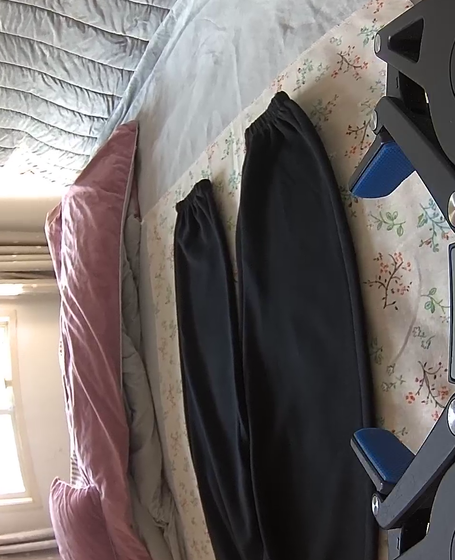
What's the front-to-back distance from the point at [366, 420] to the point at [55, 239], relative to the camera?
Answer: approximately 103.4 cm
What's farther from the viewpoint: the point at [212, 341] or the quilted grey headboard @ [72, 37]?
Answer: the quilted grey headboard @ [72, 37]
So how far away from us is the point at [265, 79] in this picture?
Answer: approximately 49.2 cm
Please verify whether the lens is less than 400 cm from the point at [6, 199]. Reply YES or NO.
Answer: YES
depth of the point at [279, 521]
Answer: approximately 39.8 cm
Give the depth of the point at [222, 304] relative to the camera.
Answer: approximately 56.1 cm
